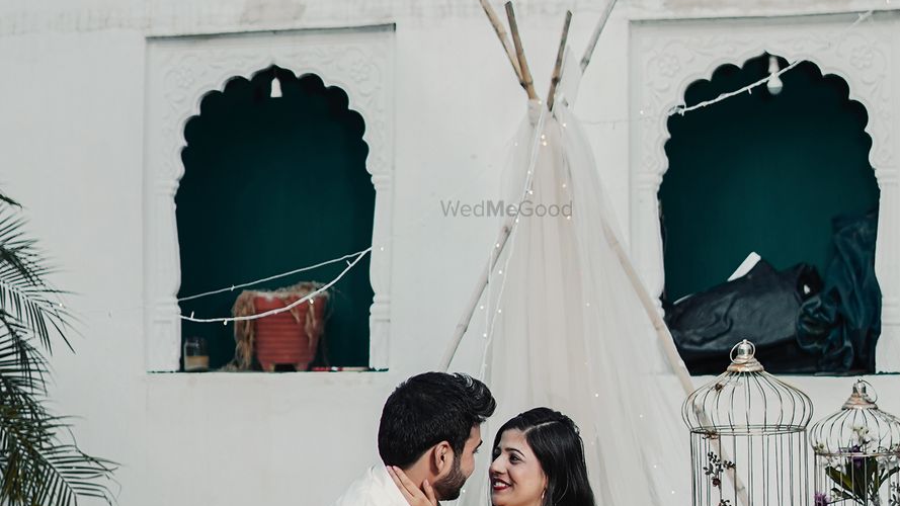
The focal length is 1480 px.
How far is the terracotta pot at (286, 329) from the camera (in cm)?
643.4
